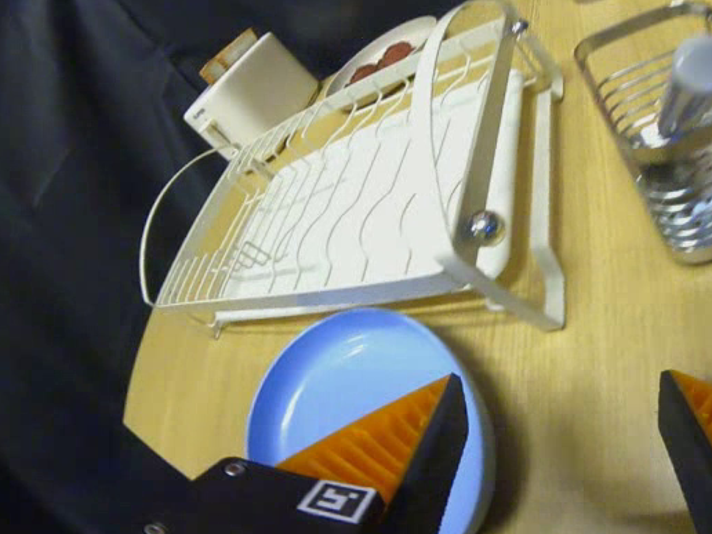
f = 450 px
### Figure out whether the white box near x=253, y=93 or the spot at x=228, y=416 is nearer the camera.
It's the spot at x=228, y=416.

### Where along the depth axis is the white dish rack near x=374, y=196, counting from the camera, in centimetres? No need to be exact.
That's 39 centimetres.

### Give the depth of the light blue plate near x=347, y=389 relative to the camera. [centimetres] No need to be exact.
Close to 28 centimetres.

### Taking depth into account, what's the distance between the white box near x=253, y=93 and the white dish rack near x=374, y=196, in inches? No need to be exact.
15 inches

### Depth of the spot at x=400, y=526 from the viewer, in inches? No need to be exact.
3 inches or so.

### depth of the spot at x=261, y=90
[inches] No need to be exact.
Somewhere near 26 inches.

